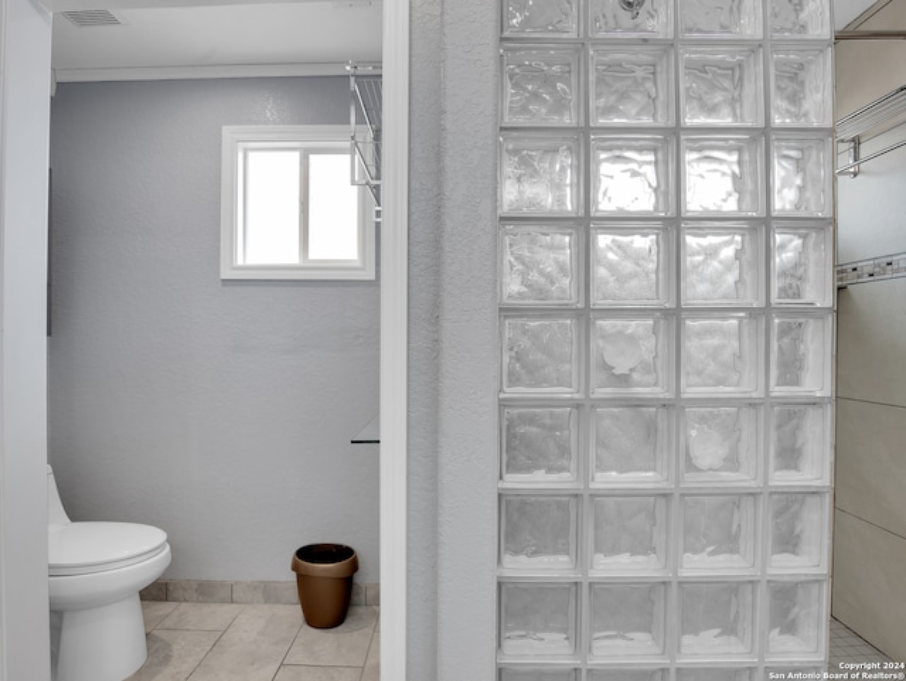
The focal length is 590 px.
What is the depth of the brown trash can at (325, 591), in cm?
235.2
